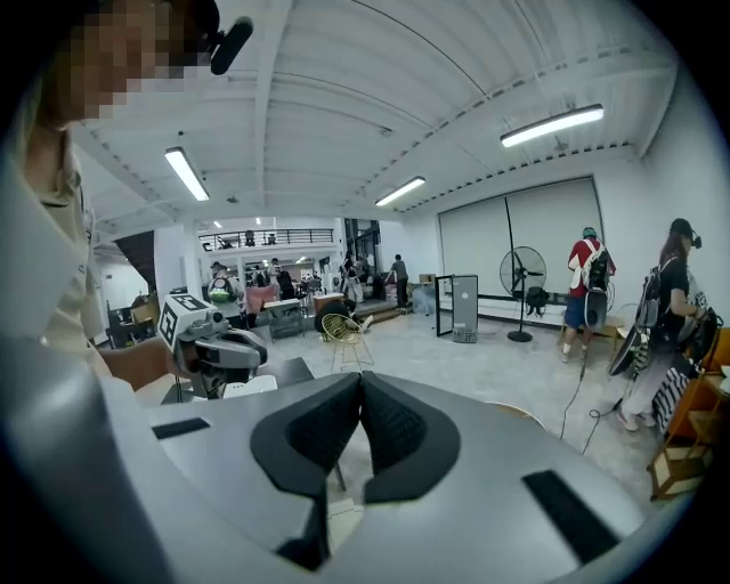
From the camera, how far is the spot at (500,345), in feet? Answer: 7.1
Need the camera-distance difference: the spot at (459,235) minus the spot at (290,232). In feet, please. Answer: -2.4
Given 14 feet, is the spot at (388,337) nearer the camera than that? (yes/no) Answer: yes
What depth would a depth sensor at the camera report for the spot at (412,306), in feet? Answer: 15.5
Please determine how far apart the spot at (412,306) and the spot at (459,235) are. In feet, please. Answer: 7.3
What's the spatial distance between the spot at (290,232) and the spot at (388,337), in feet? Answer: 12.7
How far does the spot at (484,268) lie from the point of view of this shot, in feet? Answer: 11.2
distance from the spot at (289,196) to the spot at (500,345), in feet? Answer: 15.1
